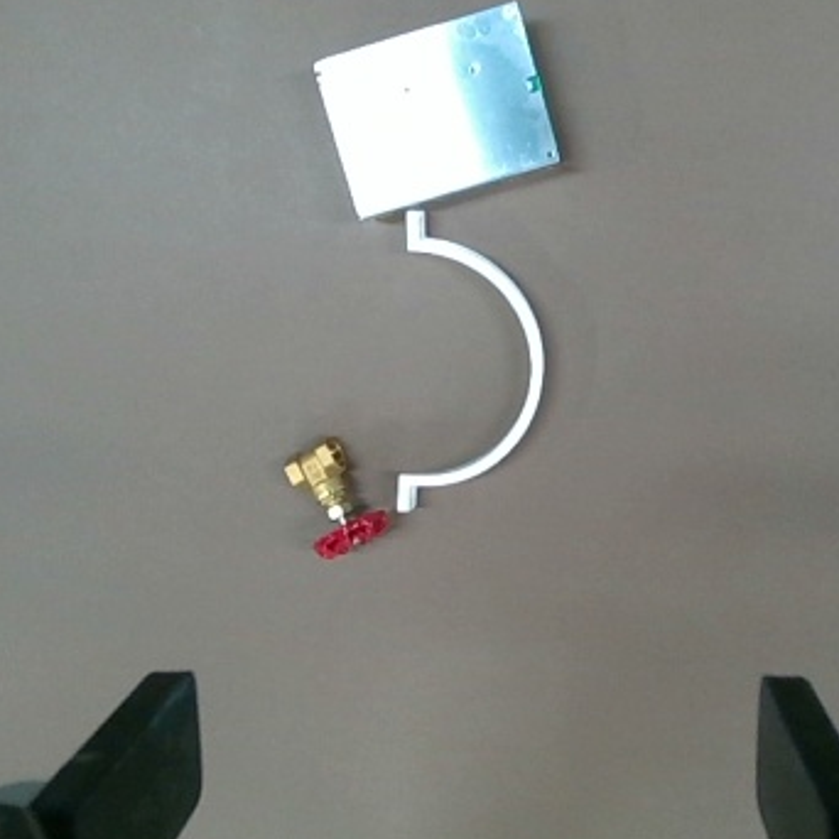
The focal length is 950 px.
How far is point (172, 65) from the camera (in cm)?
61.9
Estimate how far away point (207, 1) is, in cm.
61.2
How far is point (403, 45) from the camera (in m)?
0.573
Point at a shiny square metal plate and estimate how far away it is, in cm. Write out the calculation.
Position in the image: (435, 106)
Edges: (337, 142), (540, 82)
Size in pixels = √((540 - 337)² + (142 - 82)²) = 212 px
Actual size ≈ 12.9 cm
Depth = focal length · actual size / size in pixels = 950 · 12.9 / 212 = 57.8 cm
